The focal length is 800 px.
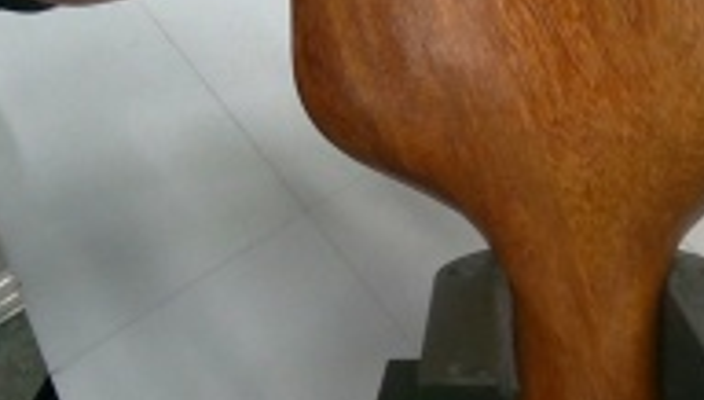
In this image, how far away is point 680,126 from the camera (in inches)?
3.05

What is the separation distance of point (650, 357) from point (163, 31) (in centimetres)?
37.8

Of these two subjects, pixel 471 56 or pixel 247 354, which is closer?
pixel 471 56

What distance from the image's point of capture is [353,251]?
0.30 metres

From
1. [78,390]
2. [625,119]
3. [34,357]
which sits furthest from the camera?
[34,357]

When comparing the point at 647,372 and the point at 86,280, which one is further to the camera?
the point at 86,280

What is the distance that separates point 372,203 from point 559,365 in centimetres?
23.0

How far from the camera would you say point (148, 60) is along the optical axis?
41.4 centimetres

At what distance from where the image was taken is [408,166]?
88 millimetres

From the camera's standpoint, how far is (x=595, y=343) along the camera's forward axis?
79 millimetres

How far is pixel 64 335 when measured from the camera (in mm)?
313

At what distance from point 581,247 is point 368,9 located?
3.3 cm

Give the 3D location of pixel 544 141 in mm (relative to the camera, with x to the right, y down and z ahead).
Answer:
(20, -6, 81)

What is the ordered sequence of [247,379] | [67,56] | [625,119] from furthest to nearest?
1. [67,56]
2. [247,379]
3. [625,119]

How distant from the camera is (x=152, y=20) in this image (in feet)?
1.43

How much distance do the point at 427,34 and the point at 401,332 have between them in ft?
0.63

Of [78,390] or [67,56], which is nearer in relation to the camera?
[78,390]

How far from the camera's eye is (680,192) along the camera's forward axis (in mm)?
80

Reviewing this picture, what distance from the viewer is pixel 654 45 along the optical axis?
7.7 centimetres

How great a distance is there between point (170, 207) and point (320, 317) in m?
0.09

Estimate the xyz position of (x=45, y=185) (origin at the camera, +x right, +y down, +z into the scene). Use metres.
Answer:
(-0.128, -0.005, 0.374)

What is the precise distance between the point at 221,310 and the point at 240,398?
0.04 metres

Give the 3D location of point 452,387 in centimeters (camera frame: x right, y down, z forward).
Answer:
(0.9, 1.6, 6.9)
